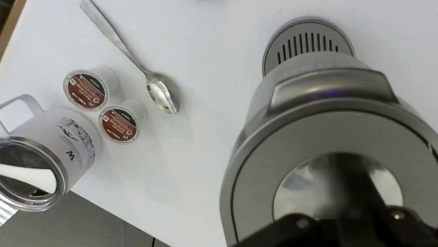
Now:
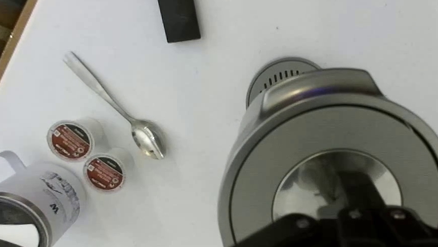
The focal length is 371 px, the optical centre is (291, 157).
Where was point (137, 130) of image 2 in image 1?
[152, 84]
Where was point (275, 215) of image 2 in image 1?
[276, 211]
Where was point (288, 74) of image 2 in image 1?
[308, 37]
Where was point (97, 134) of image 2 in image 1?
[113, 85]
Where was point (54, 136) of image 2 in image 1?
[71, 85]
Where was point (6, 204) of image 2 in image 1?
[24, 149]
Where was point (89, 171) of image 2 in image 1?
[104, 121]
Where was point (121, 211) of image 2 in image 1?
[134, 160]
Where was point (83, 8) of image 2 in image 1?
out of view
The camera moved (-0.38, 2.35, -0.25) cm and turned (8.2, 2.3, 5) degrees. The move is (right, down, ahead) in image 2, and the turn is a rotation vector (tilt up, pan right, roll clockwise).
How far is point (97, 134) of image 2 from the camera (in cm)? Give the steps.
In image 1: (113, 85)
Lens distortion: small
Without the rotation = (113, 85) rotated by (-8.2, -2.3, -5) degrees = (94, 154)
Parallax in y = 154 - 134 = 20 px
Pixels from centre = 154 - 157 = -3 px
Depth = (focal length × move down - pixels from centre × move ahead) / parallax = (371 × 2.35 - (-3) × (-0.25)) / 20 = (871.85 - 0.75) / 20 = 871.1 / 20 = 43.6 cm
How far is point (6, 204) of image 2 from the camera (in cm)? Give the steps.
In image 1: (24, 149)
Lens distortion: small
Without the rotation = (24, 149) rotated by (-8.2, -2.3, -5) degrees = (0, 228)
Parallax in y = 228 - 204 = 24 px
Pixels from centre = 228 - 157 = 71 px
Depth = (focal length × move down - pixels from centre × move ahead) / parallax = (371 × 2.35 - 71 × (-0.25)) / 24 = (871.85 - (-17.75)) / 24 = 889.6 / 24 = 37.1 cm
